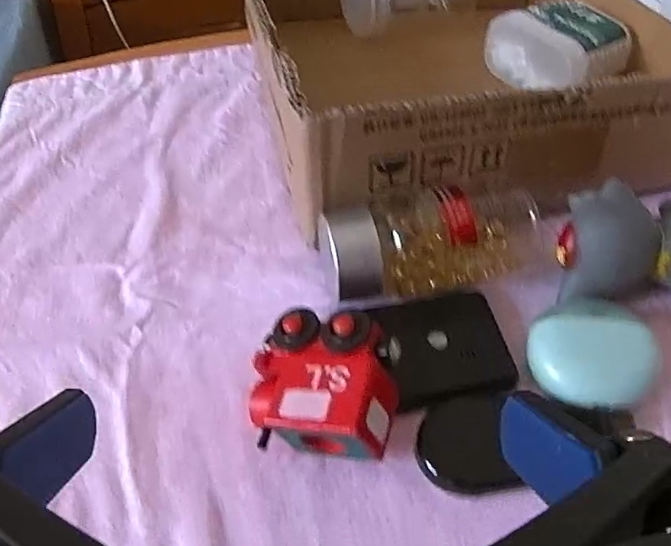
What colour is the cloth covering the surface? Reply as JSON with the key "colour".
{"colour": "pink"}

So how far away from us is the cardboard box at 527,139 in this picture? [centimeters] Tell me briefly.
Roughly 27.7 cm.

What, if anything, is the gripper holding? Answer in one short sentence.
The gripper is open and isn't holding anything.

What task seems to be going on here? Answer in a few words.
Picking up or sorting small objects

